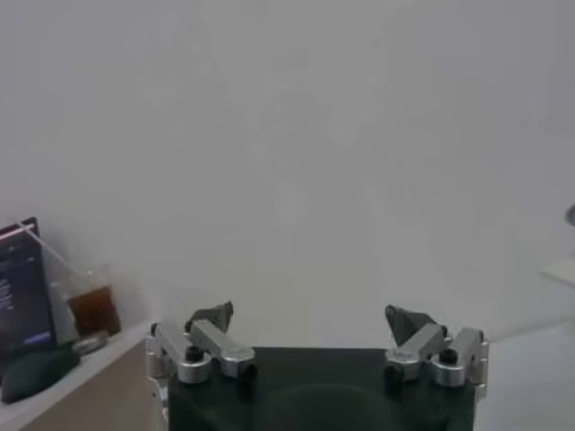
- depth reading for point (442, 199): 63.5 cm
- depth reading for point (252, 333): 72.7 cm
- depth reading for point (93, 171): 75.7 cm
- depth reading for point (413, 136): 63.3 cm
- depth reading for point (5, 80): 77.0 cm
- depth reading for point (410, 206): 64.6 cm
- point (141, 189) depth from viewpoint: 74.1 cm
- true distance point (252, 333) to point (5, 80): 69.7 cm
